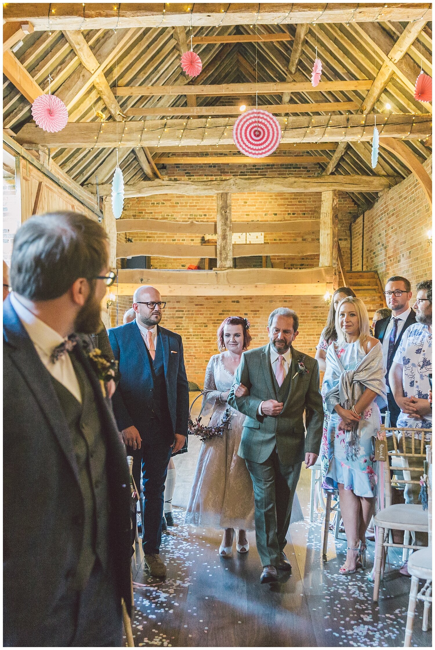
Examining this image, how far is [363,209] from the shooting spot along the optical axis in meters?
11.4

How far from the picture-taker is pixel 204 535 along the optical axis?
374 cm

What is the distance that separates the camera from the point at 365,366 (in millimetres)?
3180

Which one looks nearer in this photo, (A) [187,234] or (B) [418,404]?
(B) [418,404]

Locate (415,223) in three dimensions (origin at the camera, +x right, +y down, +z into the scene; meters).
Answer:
(3.20, -1.64, 8.26)

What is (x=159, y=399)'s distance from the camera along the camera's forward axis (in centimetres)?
312

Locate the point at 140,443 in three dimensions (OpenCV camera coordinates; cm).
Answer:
(-45, 70, 302)

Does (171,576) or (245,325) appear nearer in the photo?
(171,576)

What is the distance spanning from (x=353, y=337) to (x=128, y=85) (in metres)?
6.43

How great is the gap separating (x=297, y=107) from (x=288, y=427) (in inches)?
243

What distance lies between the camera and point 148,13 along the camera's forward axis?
13.4ft

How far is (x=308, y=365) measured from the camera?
3.11 metres

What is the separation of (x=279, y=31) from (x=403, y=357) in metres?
7.15

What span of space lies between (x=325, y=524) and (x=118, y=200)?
11.7 feet

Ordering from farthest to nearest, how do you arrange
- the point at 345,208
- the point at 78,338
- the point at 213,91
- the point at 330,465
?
the point at 345,208 > the point at 213,91 > the point at 330,465 > the point at 78,338

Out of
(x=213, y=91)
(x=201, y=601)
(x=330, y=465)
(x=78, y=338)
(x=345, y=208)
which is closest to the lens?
(x=78, y=338)

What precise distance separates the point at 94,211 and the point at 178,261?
3123 millimetres

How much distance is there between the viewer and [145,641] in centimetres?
236

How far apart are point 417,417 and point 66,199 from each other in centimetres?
652

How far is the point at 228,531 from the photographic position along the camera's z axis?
337cm

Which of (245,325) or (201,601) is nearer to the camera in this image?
(201,601)

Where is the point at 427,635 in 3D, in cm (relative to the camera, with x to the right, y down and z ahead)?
(99, 146, 241)

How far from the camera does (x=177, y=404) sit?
3.23 metres
